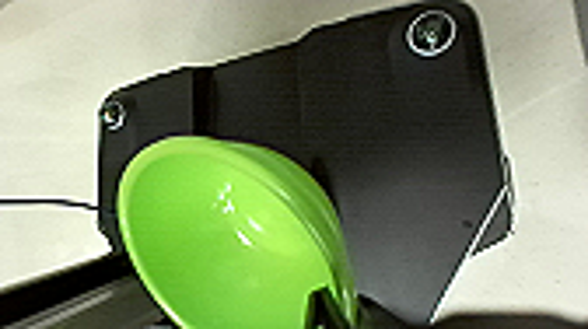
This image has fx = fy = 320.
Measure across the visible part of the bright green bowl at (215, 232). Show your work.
Real size ≈ 11.2 cm
Edges: (120, 232), (341, 232)
Size in pixels = 341 − 120 = 221 px
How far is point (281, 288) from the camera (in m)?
0.172
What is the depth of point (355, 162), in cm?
40.9
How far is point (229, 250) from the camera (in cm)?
18.3
